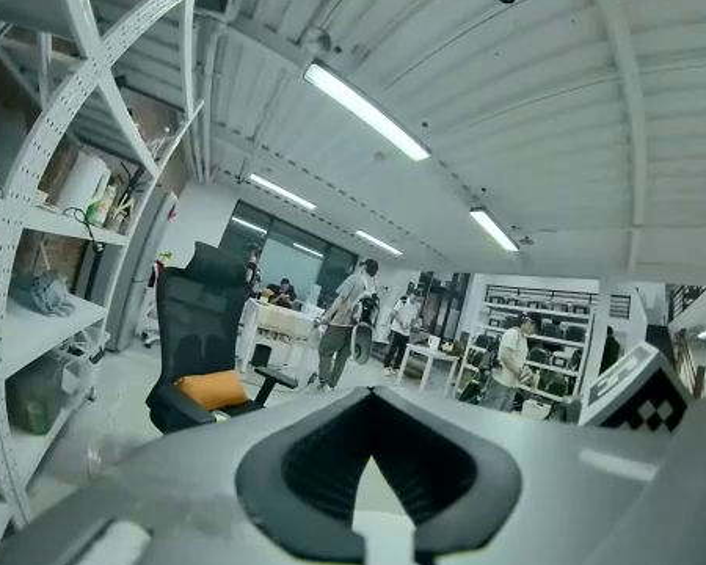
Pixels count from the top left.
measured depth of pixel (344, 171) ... 3128 mm.
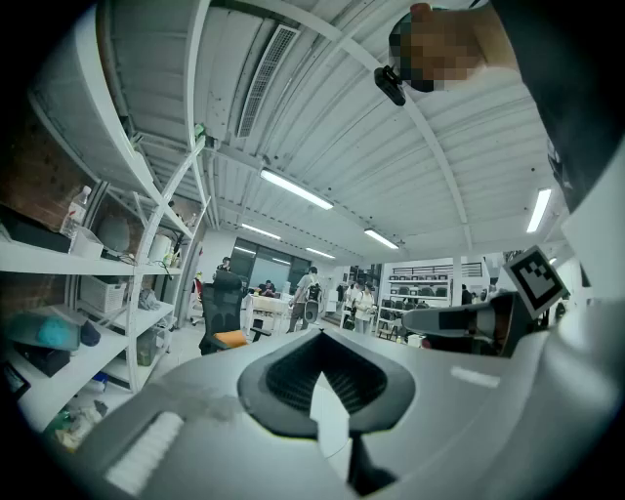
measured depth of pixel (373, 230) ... 2739 mm.
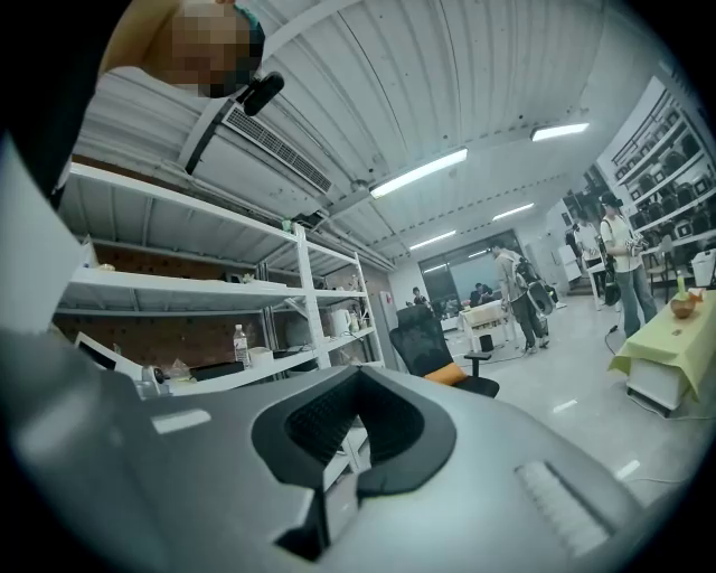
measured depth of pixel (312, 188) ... 1680 mm.
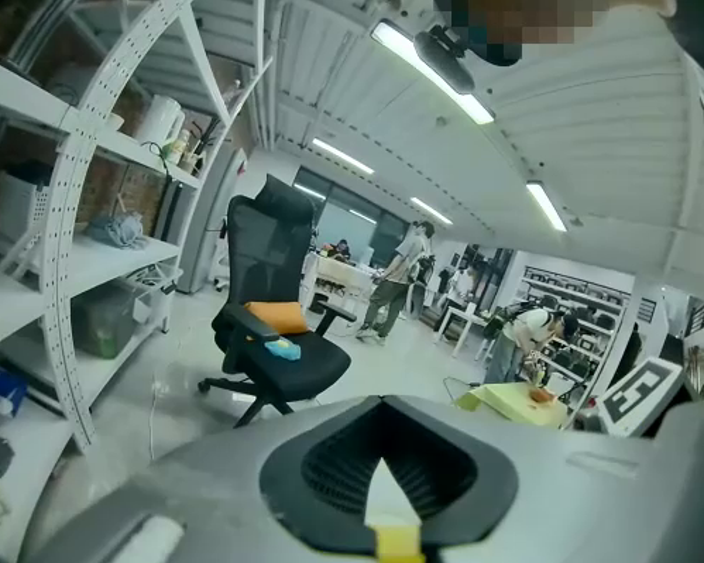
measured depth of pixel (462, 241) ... 4338 mm.
